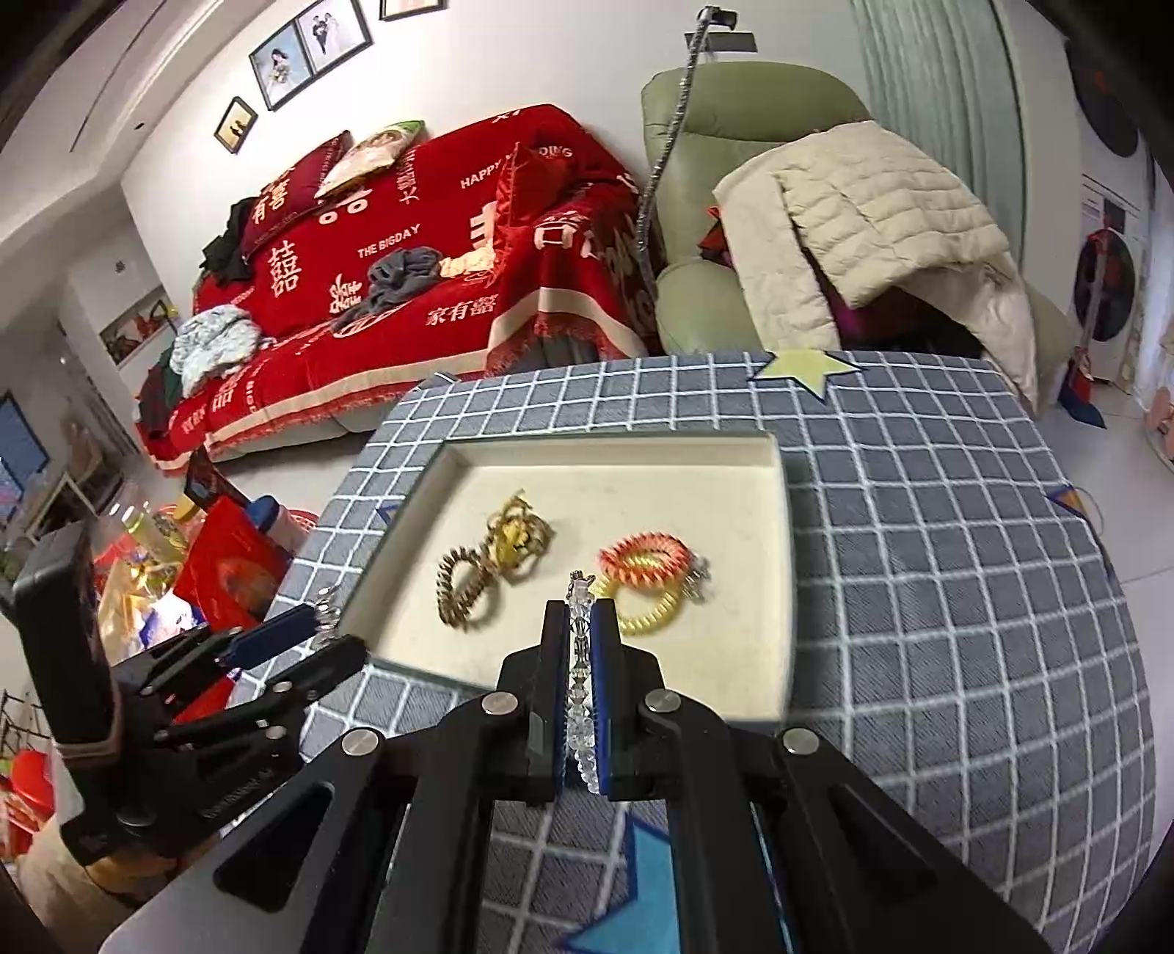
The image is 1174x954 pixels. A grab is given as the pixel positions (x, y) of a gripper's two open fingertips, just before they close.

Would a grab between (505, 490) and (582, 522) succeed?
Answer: No

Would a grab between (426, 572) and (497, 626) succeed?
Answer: Yes

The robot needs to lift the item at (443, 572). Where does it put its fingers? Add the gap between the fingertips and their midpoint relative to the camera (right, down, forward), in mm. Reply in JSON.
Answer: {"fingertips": [[443, 553], [517, 598]], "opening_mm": 84, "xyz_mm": [-71, 53, 323]}

